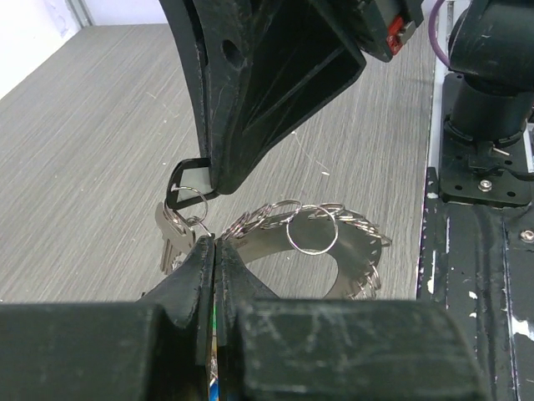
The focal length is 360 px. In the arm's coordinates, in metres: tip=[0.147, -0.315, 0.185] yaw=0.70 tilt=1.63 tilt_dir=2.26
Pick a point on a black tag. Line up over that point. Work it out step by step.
Black tag: pixel (192, 171)
Where the gripper would land: (264, 377)
Gap right in the image ≈ -0.005 m
Gap up in the image ≈ 0.024 m
Image right, in the arm's axes = (cos(yaw), sin(yaw)) = (cos(0.70), sin(0.70)) = (0.765, 0.644)
Image up, in the arm's axes = (-sin(yaw), cos(yaw)) = (-0.644, 0.765)
Move = gap right · image right + gap up · image up = -0.005 · (0.765, 0.644) + 0.024 · (-0.644, 0.765) = (-0.019, 0.015) m
New position = tip + move = (0.147, -0.315) + (-0.019, 0.015) = (0.128, -0.300) m
Length of the move = √((-0.019)² + 0.015²) = 0.024 m
Already lined up (within 0.02 m)? 0.024 ≥ 0.02, so no
